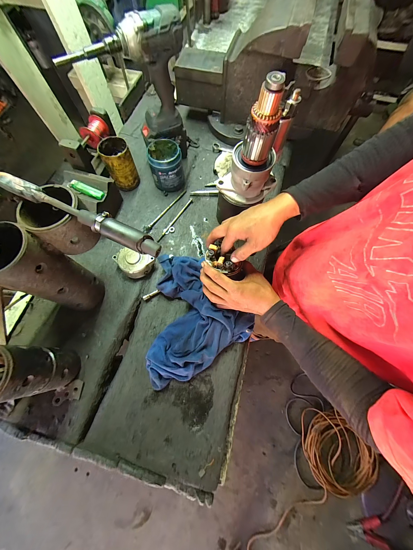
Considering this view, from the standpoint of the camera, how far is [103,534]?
956 mm

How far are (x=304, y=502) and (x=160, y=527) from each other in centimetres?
75.9

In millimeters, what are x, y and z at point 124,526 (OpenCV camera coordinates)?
(-411, 1264, 975)

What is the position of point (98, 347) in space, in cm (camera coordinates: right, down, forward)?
(-24.8, 16.6, 44.3)

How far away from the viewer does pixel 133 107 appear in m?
0.731

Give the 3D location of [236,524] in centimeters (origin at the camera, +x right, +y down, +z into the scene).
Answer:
(15.5, 128.0, 99.4)

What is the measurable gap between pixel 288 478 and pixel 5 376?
1.420m

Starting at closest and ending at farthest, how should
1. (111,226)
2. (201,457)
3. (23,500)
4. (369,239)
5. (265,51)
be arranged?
(369,239)
(111,226)
(201,457)
(265,51)
(23,500)

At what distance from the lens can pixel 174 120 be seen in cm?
53.2

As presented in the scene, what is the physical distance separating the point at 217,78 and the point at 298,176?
433mm

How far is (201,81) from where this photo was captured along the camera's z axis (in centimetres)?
58.0

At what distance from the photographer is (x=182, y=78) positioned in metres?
0.587

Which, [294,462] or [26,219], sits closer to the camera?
[26,219]

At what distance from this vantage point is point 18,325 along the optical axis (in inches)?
17.68

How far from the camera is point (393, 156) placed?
26.5 cm

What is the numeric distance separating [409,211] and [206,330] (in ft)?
1.181

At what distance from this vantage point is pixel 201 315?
17.39 inches

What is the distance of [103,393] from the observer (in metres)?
0.441

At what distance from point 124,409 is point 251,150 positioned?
1.861 feet

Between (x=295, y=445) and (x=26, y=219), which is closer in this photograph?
(x=26, y=219)

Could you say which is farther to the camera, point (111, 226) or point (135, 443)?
point (135, 443)

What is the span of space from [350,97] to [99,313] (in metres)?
0.863

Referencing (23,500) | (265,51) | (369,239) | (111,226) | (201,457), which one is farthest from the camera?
(23,500)
